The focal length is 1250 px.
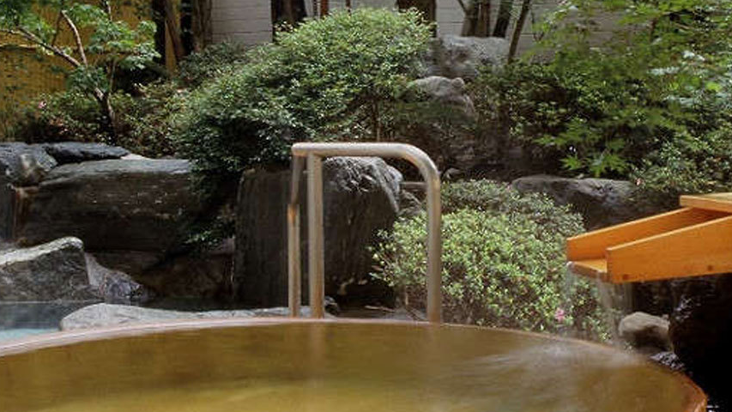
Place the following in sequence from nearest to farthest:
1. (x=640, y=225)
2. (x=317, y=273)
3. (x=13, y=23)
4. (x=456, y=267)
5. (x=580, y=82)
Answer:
(x=640, y=225) → (x=317, y=273) → (x=456, y=267) → (x=580, y=82) → (x=13, y=23)

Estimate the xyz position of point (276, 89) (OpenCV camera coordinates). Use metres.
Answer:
(-0.54, -0.70, 7.64)

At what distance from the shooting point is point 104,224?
26.1 ft

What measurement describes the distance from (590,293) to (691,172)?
130cm

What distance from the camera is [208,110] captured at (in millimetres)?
7672

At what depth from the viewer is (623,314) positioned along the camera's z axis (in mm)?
5762

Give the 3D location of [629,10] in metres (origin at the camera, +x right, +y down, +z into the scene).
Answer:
(1.05, -0.77, 5.01)

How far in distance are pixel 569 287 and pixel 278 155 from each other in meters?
4.13

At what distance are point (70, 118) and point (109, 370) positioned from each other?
7.32 meters

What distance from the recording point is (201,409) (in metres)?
2.67

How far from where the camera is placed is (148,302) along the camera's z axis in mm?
7538

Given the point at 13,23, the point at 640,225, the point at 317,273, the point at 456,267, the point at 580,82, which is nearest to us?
the point at 640,225

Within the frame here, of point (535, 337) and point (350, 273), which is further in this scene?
point (350, 273)

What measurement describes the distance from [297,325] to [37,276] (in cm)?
444

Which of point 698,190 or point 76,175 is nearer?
point 698,190

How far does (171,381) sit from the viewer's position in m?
2.86

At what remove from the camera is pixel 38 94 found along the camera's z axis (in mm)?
10314

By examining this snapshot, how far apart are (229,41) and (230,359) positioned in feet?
32.2

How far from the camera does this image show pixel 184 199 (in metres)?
7.84

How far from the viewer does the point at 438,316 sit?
3147mm

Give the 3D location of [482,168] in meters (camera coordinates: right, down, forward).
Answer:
(0.73, -0.23, 7.82)

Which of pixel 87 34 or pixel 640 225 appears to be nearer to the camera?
pixel 640 225

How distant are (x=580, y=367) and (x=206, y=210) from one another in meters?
5.35
